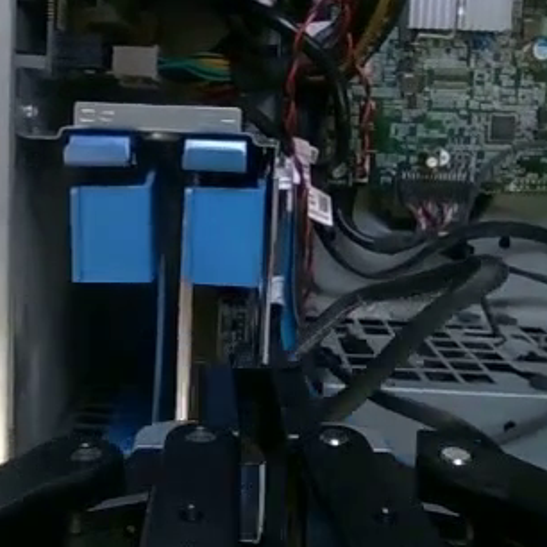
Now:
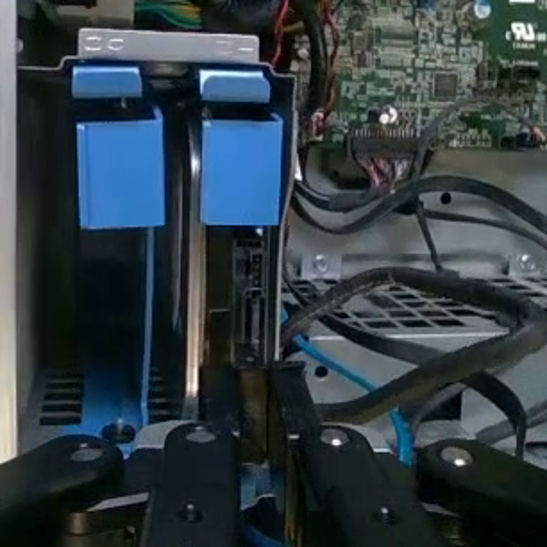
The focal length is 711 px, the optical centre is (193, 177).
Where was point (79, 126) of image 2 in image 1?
[73, 190]
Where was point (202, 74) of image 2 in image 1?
[187, 143]
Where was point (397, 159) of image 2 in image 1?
[447, 203]
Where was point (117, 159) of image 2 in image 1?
[108, 221]
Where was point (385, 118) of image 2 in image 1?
[433, 162]
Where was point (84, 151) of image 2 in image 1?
[77, 212]
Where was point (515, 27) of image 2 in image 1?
out of view
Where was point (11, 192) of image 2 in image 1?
[5, 250]
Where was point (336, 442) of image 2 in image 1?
on the gripper
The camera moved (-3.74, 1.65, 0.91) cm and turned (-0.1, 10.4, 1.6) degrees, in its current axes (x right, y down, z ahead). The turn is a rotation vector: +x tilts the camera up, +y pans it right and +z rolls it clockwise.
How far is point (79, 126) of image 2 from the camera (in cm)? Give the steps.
Same point in image 1: (73, 190)
Lens distortion: small
With the camera's turn undone = (73, 190) rotated by (0.1, -10.4, -1.6) degrees = (-65, 195)
Disparity in x = -65 − 79 = -144 px
Pixels from centre = -65 − 193 = -258 px
Depth = (focal length × move right − pixels from centre × move ahead) / disparity = (711 × (-3.74) − (-258) × 0.91) / (-144) = (-2659.14 − (-234.78)) / (-144) = -2424.36 / (-144) = 16.8 cm
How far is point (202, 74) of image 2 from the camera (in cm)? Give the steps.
Same point in image 1: (187, 143)
Lens distortion: small
With the camera's turn undone = (187, 143) rotated by (0.1, -10.4, -1.6) degrees = (55, 143)
Disparity in x = 55 − 202 = -147 px
Pixels from centre = 55 − 193 = -138 px
Depth = (focal length × move right − pixels from centre × move ahead) / disparity = (711 × (-3.74) − (-138) × 0.91) / (-147) = (-2659.14 − (-125.58)) / (-147) = -2533.56 / (-147) = 17.2 cm
